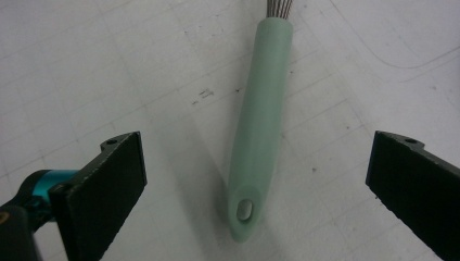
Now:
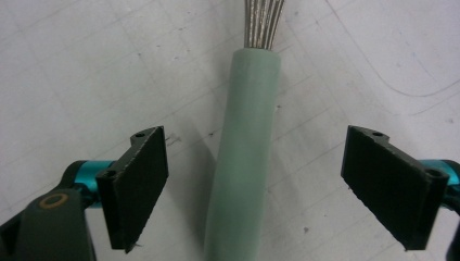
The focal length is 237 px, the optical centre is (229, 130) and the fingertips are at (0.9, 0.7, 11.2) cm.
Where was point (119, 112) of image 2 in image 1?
[167, 72]
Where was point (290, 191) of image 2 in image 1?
[300, 137]
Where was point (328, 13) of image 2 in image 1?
[329, 6]
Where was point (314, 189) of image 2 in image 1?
[320, 137]
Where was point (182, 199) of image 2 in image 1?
[213, 139]
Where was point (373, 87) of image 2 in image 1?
[367, 60]
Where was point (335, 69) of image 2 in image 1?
[336, 46]
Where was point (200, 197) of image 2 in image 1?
[226, 138]
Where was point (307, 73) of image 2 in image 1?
[314, 48]
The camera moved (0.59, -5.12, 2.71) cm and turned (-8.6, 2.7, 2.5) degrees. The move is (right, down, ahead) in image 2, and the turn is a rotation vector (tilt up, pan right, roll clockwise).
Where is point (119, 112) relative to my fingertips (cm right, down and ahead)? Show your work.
Same point in image 1: (167, 72)
Lens distortion: small
Corrected for the turn = (167, 72) rotated by (8.6, -2.7, -2.5) degrees = (148, 35)
Disparity in y = 35 - 112 = -77 px
Pixels from centre = 35 - 130 = -95 px
Depth = (focal length * move down - pixels from centre * move ahead) / disparity = (237 * (-5.12) - (-95) * 2.71) / (-77) = (-1213.44 - (-257.45)) / (-77) = -955.99 / (-77) = 12.4 cm
Right of the camera = (x - centre x) * depth / focal length = (119 - 229) * 12.4 / 237 = -5.8 cm
Down from the camera = (y - centre y) * depth / focal length = (112 - 130) * 12.4 / 237 = -0.9 cm
Offset = (right, down, depth) - fingertips = (-5.8, -0.9, 12.4) - (0.9, 0.7, 11.2) = (-6.7, -1.6, 1.2) cm
Would closing now pinch that exact spot? no
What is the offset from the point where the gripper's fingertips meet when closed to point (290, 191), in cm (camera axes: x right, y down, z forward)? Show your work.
Same point in image 1: (300, 137)
Lens distortion: small
Corrected for the turn = (300, 137) rotated by (8.6, -2.7, -2.5) degrees = (288, 99)
Disparity in y = 99 - 191 = -92 px
Pixels from centre = 99 - 130 = -31 px
Depth = (focal length * move down - pixels from centre * move ahead) / disparity = (237 * (-5.12) - (-31) * 2.71) / (-92) = (-1213.44 - (-84.01)) / (-92) = -1129.43 / (-92) = 12.3 cm
Right of the camera = (x - centre x) * depth / focal length = (290 - 229) * 12.3 / 237 = 3.2 cm
Down from the camera = (y - centre y) * depth / focal length = (191 - 130) * 12.3 / 237 = 3.2 cm
Offset = (right, down, depth) - fingertips = (3.2, 3.2, 12.3) - (0.9, 0.7, 11.2) = (2.3, 2.5, 1.1) cm
Would closing now pinch that exact spot? no
